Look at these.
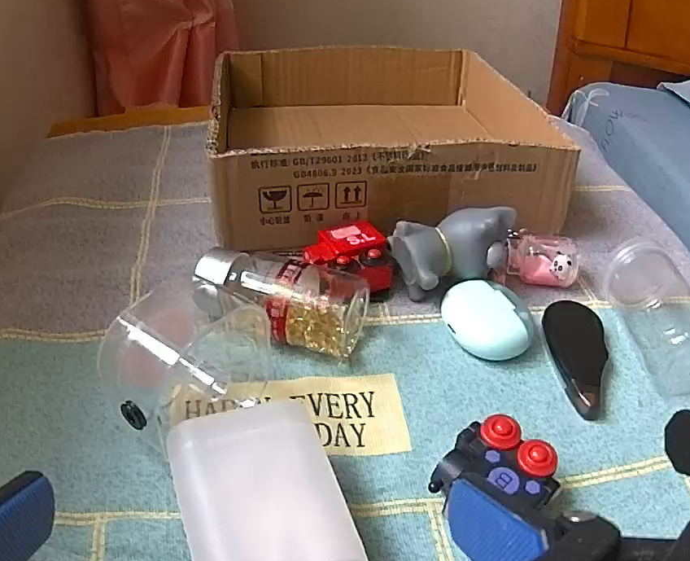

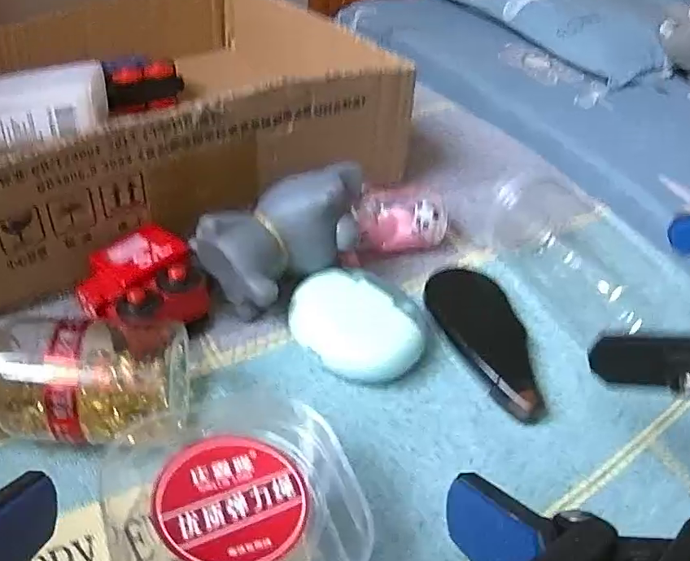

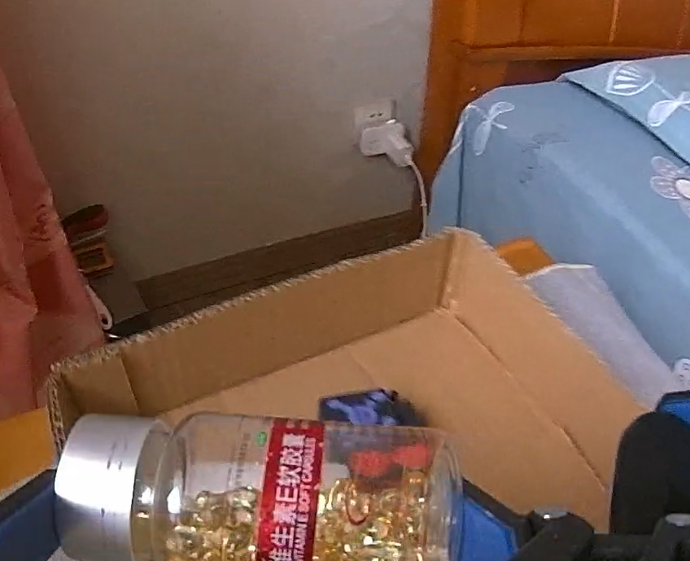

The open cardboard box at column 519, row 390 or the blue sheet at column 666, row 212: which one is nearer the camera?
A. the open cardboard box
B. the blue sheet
A
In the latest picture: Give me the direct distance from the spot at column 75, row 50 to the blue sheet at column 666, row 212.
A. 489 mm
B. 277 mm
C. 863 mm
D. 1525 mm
C
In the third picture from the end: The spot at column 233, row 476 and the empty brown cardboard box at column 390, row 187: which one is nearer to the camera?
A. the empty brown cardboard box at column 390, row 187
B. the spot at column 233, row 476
B
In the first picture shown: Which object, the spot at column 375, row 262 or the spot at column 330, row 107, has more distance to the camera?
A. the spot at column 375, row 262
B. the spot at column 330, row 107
B
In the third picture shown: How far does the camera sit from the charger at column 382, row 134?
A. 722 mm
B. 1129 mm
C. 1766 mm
B
